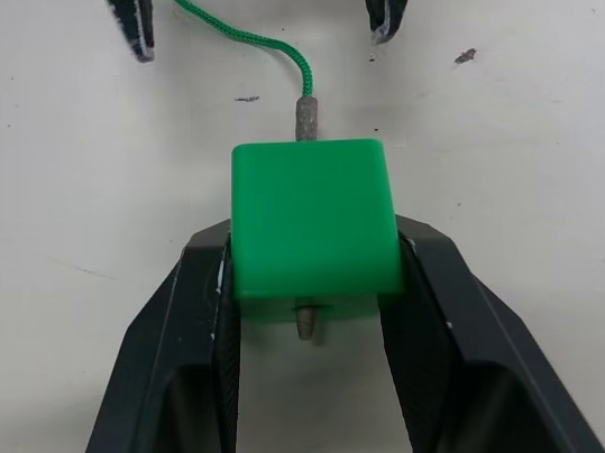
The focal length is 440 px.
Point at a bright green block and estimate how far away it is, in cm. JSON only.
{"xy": [313, 214], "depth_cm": 7.5}
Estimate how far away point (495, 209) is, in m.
0.103
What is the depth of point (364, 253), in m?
0.071
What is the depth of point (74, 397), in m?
0.090
